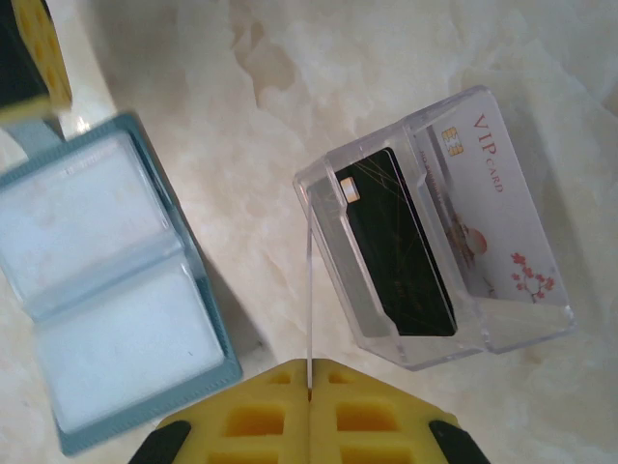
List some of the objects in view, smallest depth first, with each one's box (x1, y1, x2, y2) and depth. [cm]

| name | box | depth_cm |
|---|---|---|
| white VIP card | [412, 92, 568, 305] | 15.4 |
| clear plastic card holder | [295, 87, 575, 370] | 16.0 |
| black card | [336, 148, 457, 336] | 17.1 |

